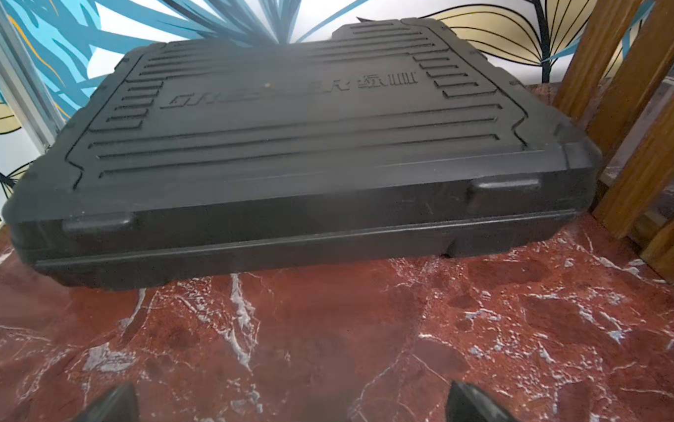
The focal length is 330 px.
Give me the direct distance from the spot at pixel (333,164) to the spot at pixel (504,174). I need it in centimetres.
9.6 cm
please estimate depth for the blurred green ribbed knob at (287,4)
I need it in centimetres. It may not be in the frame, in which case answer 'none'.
none
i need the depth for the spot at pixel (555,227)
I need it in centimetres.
23.9 cm
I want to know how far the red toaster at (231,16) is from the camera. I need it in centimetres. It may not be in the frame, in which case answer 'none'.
none
